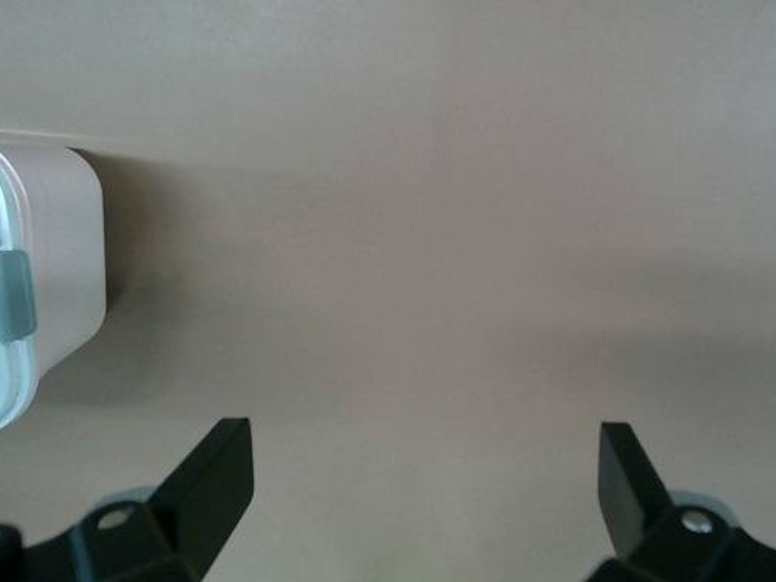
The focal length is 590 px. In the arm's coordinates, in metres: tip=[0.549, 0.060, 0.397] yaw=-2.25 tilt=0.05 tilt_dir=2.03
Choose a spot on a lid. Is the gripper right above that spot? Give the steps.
Lid: at (6, 310)
Where the gripper would land: (463, 219)
Offset right in the picture ≈ -0.328 m
Offset up in the picture ≈ -0.040 m
Picture right, in the arm's axes = (cos(yaw), sin(yaw)) = (cos(-2.25), sin(-2.25)) = (-0.628, -0.778)
Picture up, in the arm's axes = (-sin(yaw), cos(yaw)) = (0.778, -0.628)
Move = offset right × picture right + offset up × picture up = -0.328 × (-0.628, -0.778) + (-0.040) × (0.778, -0.628) = (0.175, 0.280) m
Goal = tip + move = (0.549, 0.060) + (0.175, 0.280) = (0.724, 0.340) m
Distance to move = √(0.175² + 0.280²) = 0.330 m
Lined up (within 0.02 m)? 0.330 ≥ 0.02, so no
